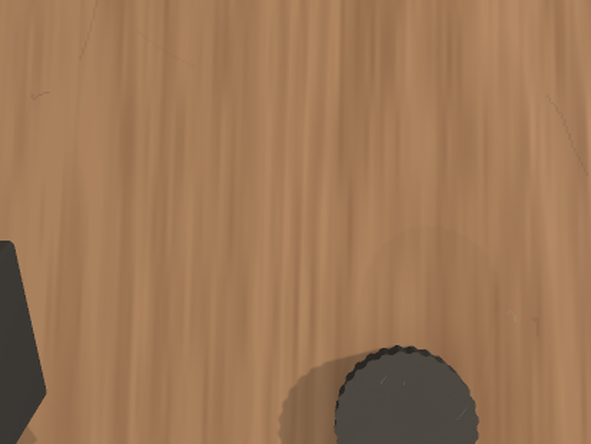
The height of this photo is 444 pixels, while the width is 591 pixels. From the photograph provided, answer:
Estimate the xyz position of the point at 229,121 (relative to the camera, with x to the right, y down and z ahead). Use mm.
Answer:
(-20, -32, 228)

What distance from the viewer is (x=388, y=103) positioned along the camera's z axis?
0.224m

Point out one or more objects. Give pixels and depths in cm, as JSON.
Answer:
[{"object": "cap", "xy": [405, 423], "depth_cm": 20.4}]

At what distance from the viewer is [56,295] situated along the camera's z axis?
229 millimetres

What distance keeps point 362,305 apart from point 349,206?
1.19 inches

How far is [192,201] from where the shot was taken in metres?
0.228

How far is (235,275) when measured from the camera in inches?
8.87

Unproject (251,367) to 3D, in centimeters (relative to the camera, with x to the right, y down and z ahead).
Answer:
(-1.3, 4.4, 22.4)

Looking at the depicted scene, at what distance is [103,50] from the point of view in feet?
0.763

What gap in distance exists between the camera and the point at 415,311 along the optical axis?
0.220 m

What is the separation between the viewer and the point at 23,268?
0.231 metres

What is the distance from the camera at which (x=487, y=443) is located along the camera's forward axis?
21.7 cm
